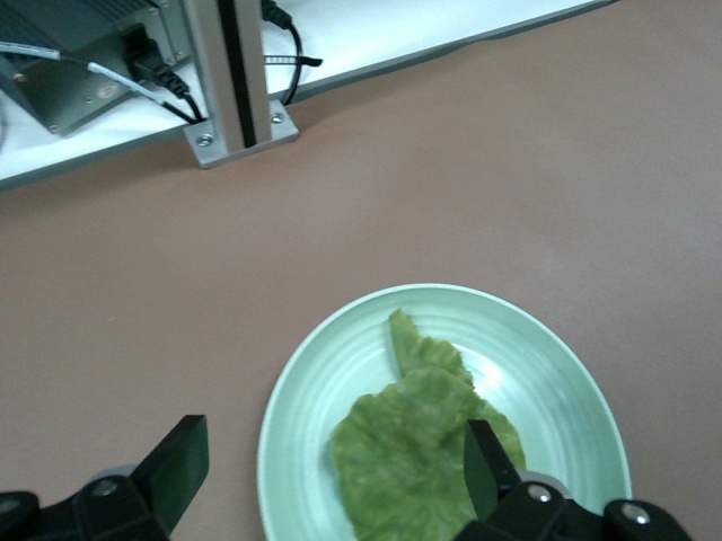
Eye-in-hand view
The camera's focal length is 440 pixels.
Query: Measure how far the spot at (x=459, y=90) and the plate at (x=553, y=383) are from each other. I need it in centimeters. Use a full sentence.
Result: The actual distance between the spot at (x=459, y=90) and the plate at (x=553, y=383) is close to 27.3 cm.
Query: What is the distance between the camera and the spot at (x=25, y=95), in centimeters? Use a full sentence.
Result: The spot at (x=25, y=95) appears at a camera distance of 31.5 cm.
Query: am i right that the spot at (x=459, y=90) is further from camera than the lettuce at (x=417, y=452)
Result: yes
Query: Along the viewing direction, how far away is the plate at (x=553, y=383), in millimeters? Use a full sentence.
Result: From the viewpoint of this photo, the plate at (x=553, y=383) is 265 mm away.
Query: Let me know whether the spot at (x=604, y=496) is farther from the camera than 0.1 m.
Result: yes
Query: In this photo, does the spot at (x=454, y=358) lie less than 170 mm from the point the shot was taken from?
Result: no
